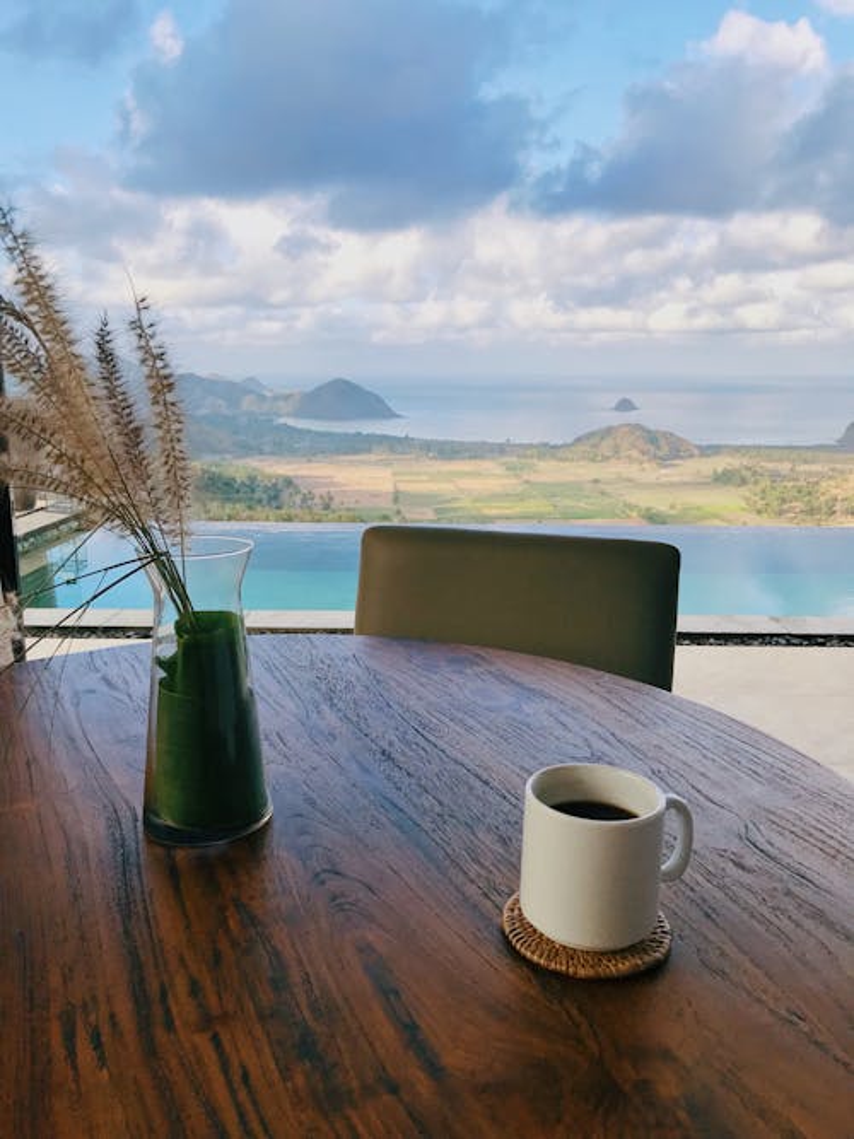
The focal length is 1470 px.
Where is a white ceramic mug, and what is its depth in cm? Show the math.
Position in the image: (598, 854)
Edge pixels: (583, 948), (610, 767)
Size in the image = sqrt((610 - 583)**2 + (948 - 767)**2) = 183 px
Actual size ~ 11.9 cm
Depth = focal length * actual size / size in the image = 1470 * 11.9 / 183 = 95.6 cm
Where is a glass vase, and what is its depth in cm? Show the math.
Position in the image: (202, 700)
Edge pixels: (202, 537), (205, 841)
Size in the image = sqrt((205 - 202)**2 + (841 - 537)**2) = 304 px
Actual size ~ 22.1 cm
Depth = focal length * actual size / size in the image = 1470 * 22.1 / 304 = 106.9 cm
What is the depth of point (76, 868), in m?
1.067
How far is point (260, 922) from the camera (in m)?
1.012
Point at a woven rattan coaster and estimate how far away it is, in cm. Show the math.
Position in the image: (584, 957)
Edge pixels: (508, 938), (663, 960)
Size in the image = sqrt((663 - 508)**2 + (960 - 938)**2) = 157 px
Actual size ~ 10.3 cm
Depth = focal length * actual size / size in the image = 1470 * 10.3 / 157 = 96.4 cm
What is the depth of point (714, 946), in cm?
99.1
